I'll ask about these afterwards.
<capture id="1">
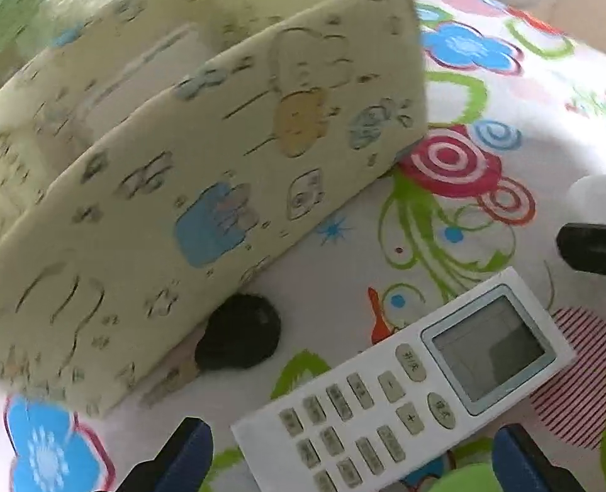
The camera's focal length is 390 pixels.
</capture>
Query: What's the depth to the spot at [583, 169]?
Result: about 17.4 cm
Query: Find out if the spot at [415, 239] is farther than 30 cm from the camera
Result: no
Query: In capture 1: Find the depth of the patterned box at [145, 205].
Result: about 9.6 cm
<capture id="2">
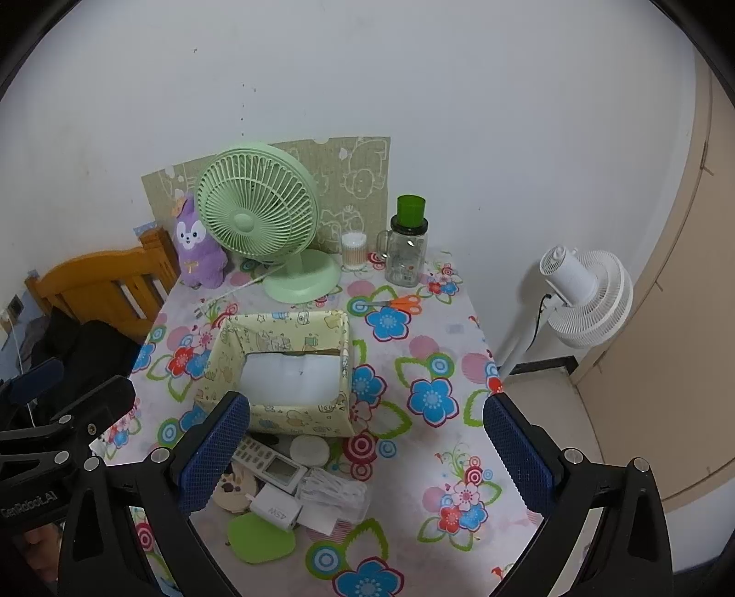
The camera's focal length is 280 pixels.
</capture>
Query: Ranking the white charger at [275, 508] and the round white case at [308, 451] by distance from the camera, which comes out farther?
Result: the round white case
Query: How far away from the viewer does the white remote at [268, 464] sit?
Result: about 31.8 cm
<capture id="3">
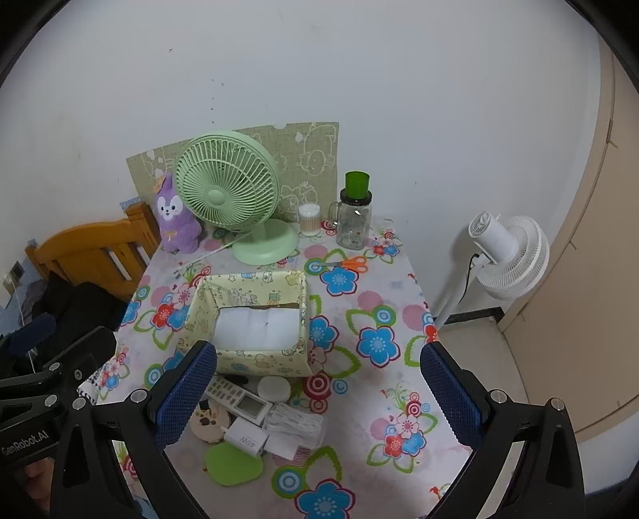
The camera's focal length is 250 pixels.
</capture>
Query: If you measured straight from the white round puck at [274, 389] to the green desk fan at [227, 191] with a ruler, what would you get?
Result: about 33.8 cm
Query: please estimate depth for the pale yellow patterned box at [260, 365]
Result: about 33.8 cm
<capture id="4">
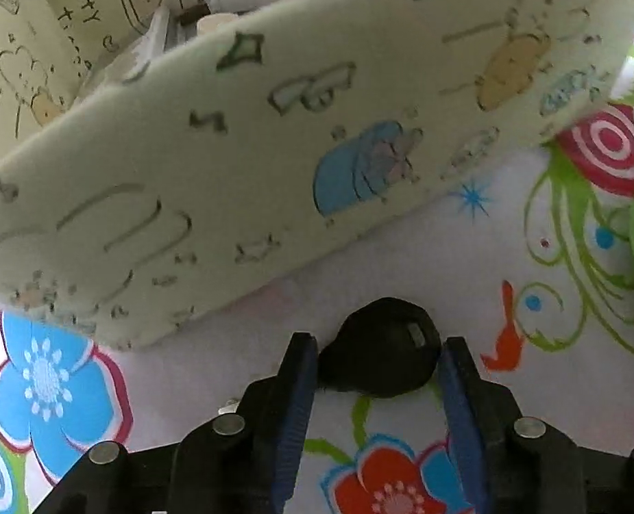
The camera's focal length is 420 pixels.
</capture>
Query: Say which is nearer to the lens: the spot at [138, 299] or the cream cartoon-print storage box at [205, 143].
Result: the cream cartoon-print storage box at [205, 143]
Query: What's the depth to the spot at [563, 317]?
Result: about 12.4 cm
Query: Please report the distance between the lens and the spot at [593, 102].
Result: about 11.8 cm
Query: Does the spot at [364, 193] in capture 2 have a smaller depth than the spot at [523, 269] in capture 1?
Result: no
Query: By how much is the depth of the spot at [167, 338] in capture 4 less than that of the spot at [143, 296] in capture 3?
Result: 36.8 cm
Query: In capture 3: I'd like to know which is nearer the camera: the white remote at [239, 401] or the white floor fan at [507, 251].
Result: the white remote
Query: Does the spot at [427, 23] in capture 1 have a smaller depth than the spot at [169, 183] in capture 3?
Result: yes
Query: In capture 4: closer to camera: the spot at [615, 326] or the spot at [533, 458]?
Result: the spot at [533, 458]
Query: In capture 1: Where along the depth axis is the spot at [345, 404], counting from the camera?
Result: about 11.7 cm
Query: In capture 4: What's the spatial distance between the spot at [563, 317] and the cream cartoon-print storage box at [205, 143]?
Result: about 12.3 cm
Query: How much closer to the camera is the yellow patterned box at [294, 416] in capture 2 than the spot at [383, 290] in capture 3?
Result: 20.6 cm
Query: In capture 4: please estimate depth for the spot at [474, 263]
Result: about 13.5 cm
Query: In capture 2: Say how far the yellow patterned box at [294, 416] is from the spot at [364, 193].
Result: about 47.8 cm
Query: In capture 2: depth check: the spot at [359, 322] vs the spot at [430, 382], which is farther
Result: the spot at [359, 322]
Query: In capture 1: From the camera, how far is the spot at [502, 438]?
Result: about 8.7 cm
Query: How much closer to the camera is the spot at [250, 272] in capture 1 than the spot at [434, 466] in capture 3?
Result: 10.9 cm
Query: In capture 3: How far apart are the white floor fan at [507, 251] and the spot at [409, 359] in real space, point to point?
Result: about 47.7 cm
